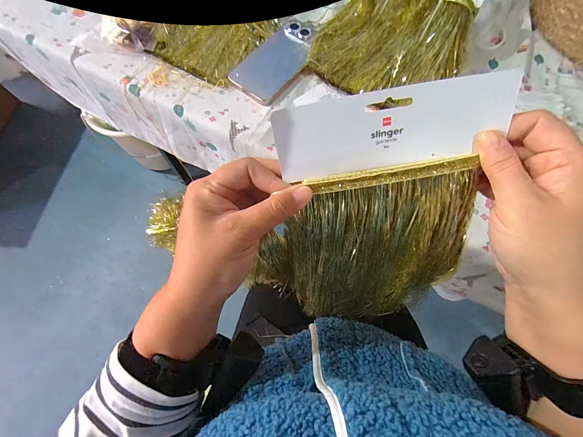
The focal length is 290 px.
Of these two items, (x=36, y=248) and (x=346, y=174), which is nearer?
(x=346, y=174)

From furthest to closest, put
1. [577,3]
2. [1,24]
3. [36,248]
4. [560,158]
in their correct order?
[36,248]
[1,24]
[577,3]
[560,158]

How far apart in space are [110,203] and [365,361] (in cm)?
121.8

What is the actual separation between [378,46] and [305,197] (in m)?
0.30

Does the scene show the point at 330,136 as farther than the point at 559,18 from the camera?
No

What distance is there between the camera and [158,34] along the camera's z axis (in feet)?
1.35

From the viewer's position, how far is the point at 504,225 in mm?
187

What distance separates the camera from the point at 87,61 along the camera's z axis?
16.79 inches

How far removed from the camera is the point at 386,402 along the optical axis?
186 millimetres

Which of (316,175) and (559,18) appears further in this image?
(559,18)

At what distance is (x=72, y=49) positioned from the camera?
0.43 m

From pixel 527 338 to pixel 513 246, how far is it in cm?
9.0

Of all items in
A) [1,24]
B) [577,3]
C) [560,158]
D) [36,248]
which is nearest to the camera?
[560,158]

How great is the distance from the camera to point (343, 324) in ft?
1.02

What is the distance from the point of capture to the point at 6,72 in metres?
0.61

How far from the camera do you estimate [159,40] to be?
41.5 centimetres

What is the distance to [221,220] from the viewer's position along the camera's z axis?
0.20 m

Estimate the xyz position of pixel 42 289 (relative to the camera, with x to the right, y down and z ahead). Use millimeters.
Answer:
(-896, 256, 1036)

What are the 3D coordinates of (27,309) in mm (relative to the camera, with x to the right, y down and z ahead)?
(-922, 318, 1005)

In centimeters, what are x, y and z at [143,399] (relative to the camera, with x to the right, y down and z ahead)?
(-10.6, 12.9, 20.6)

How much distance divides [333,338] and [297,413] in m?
0.11

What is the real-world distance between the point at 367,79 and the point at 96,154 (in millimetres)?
1186

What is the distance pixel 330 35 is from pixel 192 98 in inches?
8.43
